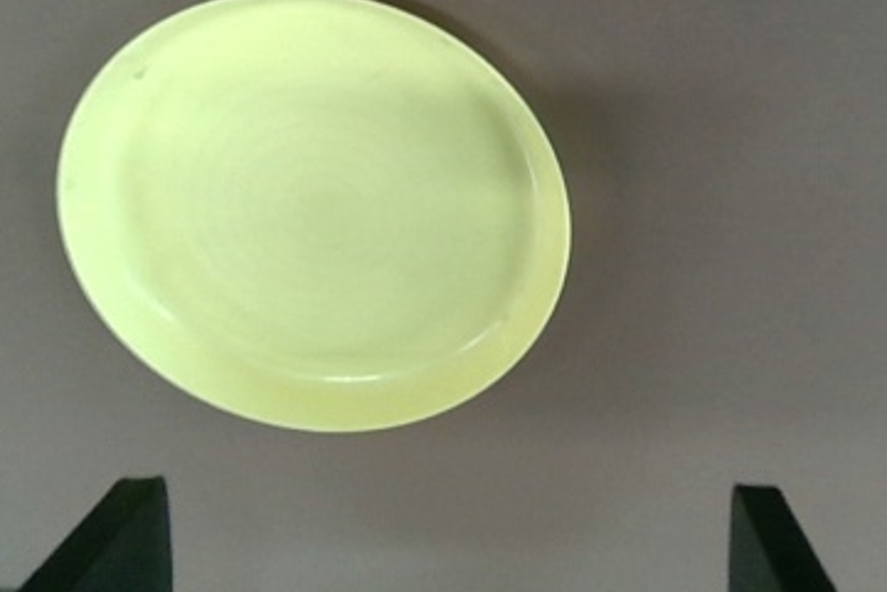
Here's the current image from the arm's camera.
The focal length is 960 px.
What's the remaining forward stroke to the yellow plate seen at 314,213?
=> about 20.1 centimetres
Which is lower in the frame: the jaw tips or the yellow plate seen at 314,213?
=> the jaw tips
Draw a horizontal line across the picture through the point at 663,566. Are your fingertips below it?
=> no
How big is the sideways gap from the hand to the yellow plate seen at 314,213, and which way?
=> left by 6.6 centimetres
